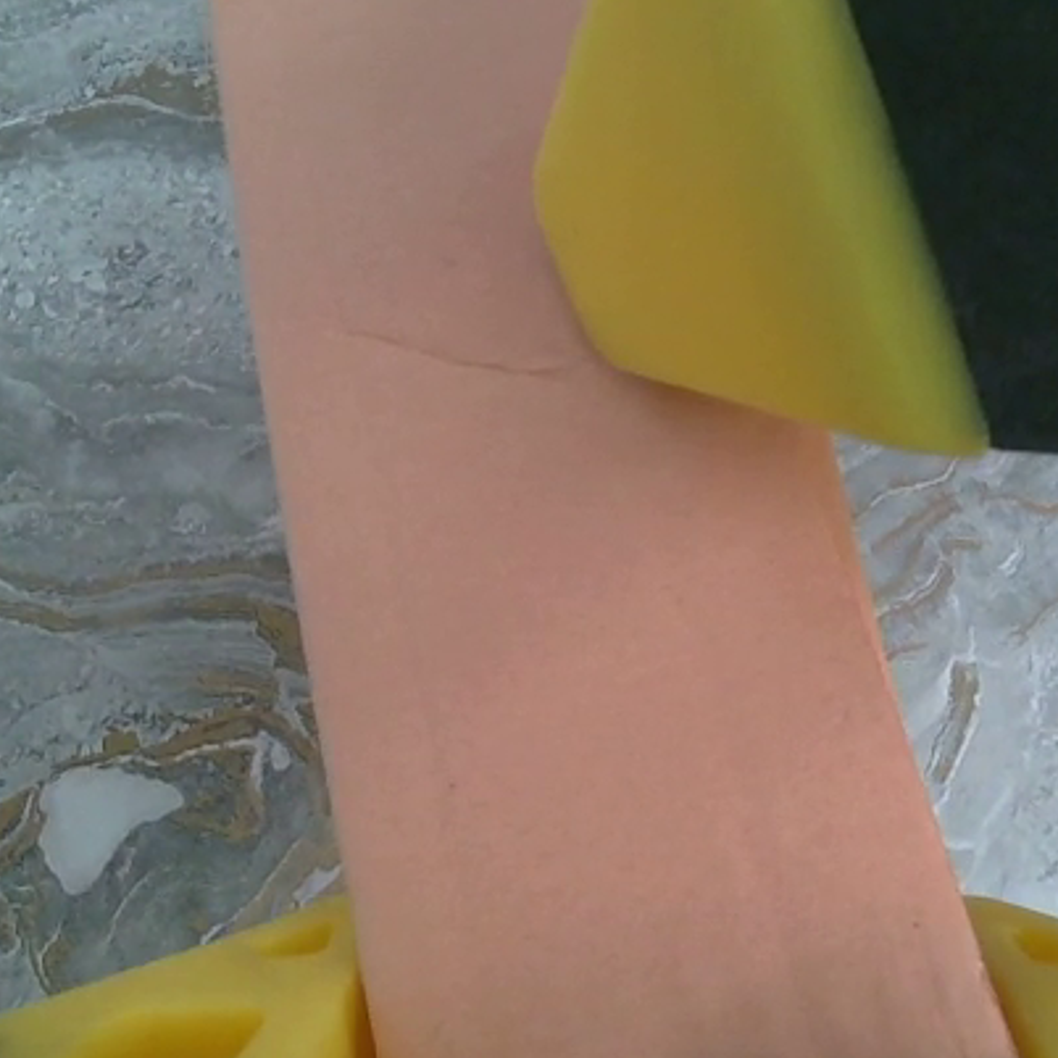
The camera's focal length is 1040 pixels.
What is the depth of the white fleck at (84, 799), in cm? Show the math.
Actual size: about 1.5 cm
Endpoints: (63, 775), (120, 840)
Size in the image = sqrt((120 - 63)^2 + (840 - 775)^2) = 86 px
Distance = focal length * actual size / size in the image = 1040 * 1.5 / 86 = 18.1 cm
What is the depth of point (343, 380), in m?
0.080
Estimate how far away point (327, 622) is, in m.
0.076
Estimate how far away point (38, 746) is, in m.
0.169
